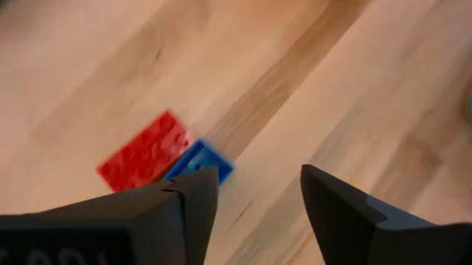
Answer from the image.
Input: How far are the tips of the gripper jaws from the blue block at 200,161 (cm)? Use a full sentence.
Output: The distance from the fingertips to the blue block at 200,161 is 5.7 cm.
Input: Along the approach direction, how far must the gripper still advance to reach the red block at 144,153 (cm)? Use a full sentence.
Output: Depth-wise, along the approach, the red block at 144,153 lies in front of the fingers by 4.3 cm.
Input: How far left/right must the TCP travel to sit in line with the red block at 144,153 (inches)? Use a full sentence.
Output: Seen from the wrist camera, the red block at 144,153 is offset from the fingertips by 2.8 in to the left.
